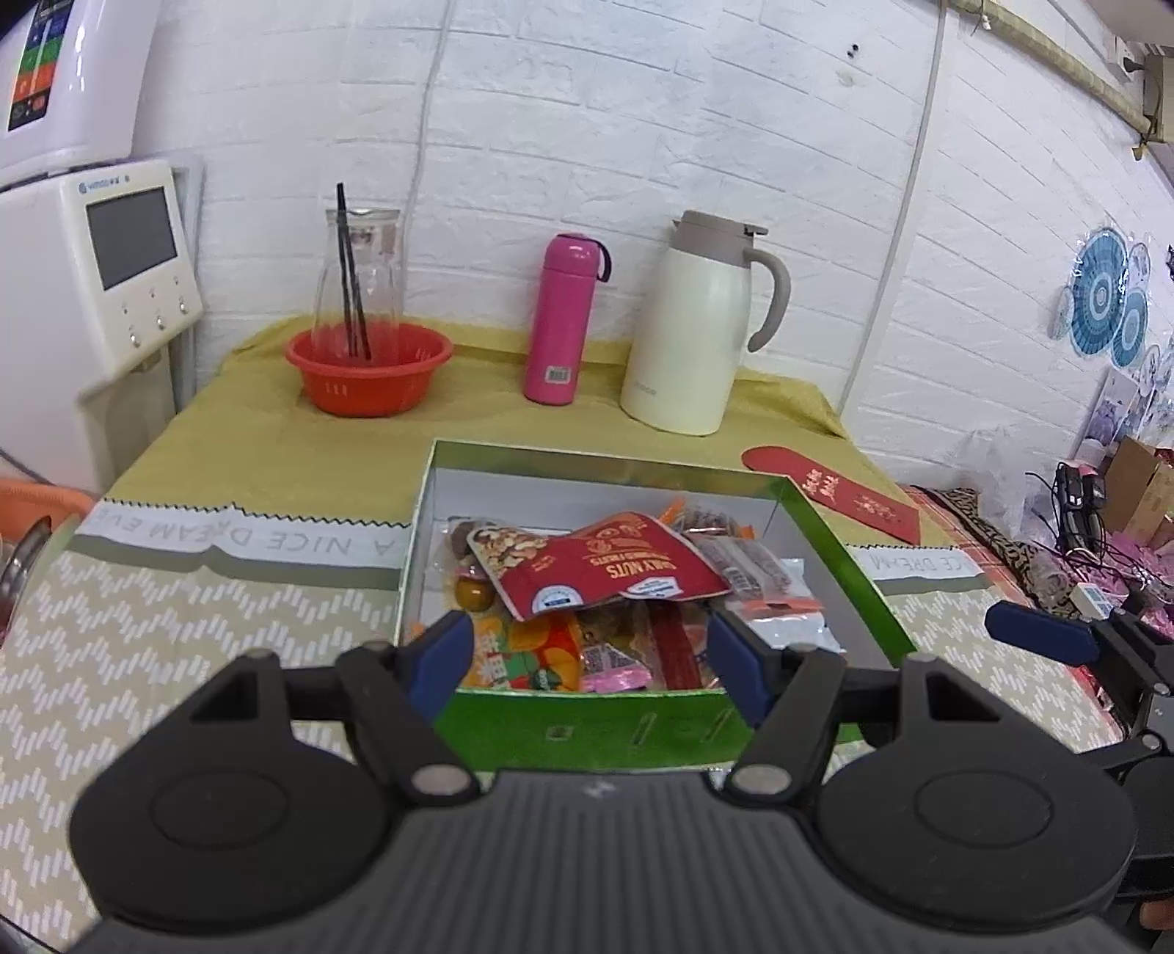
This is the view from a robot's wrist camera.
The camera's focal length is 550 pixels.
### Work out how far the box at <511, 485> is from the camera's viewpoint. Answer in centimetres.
It's about 38.8 cm away.

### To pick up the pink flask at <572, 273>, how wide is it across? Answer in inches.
Maybe 2.4 in.

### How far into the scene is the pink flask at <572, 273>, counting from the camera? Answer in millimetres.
569 mm, roughly.

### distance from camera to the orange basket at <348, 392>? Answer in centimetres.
Roughly 48.5 cm from the viewpoint.

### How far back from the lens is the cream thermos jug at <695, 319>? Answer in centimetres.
Its depth is about 58.5 cm.

